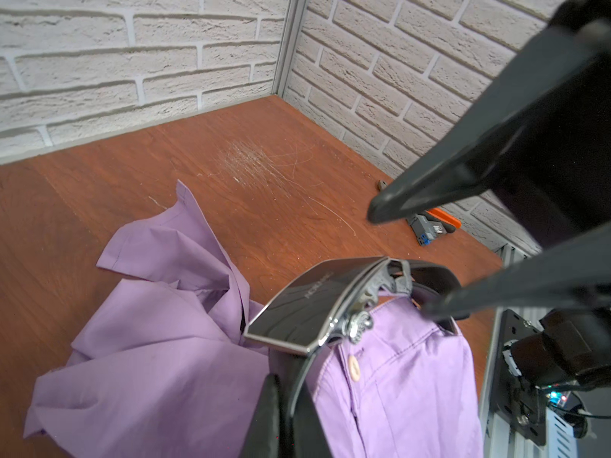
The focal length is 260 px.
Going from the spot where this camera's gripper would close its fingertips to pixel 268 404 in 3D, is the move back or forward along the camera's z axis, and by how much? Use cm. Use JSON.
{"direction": "back", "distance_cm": 1.9}

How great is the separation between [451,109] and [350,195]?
0.905ft

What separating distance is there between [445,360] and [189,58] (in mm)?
651

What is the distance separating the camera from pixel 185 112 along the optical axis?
59.4 cm

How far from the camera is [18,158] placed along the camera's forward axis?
1.184 feet

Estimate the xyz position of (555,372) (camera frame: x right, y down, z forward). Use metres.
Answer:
(0.325, 0.176, 0.357)

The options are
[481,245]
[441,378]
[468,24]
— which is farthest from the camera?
[481,245]

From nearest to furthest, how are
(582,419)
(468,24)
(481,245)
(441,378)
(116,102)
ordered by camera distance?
1. (441,378)
2. (582,419)
3. (116,102)
4. (468,24)
5. (481,245)

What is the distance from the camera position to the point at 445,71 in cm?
56.6

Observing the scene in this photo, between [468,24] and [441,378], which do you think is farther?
[468,24]

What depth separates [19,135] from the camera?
377mm

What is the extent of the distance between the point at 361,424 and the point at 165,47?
24.89 inches

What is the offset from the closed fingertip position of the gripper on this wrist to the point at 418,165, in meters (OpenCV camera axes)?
(0.052, -0.077, 0.015)

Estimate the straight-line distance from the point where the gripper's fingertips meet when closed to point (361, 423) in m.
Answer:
0.064

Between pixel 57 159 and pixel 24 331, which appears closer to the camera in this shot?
pixel 24 331

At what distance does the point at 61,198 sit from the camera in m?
0.343

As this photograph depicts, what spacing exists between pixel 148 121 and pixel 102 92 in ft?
0.320

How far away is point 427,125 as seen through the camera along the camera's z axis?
62.4 cm

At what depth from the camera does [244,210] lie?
1.446 ft

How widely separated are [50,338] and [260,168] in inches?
15.64

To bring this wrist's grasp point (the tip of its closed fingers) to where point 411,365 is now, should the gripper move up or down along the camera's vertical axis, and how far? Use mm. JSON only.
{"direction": "down", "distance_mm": 22}

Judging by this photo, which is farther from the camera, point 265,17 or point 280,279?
point 265,17

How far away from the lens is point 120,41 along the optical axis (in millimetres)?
425

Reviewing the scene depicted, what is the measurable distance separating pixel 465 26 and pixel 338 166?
1.078ft

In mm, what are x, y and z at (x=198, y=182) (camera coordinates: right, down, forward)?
(-191, -77, 447)

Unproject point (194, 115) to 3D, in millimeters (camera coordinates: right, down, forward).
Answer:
(-273, -260, 618)

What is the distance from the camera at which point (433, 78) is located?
0.582 metres
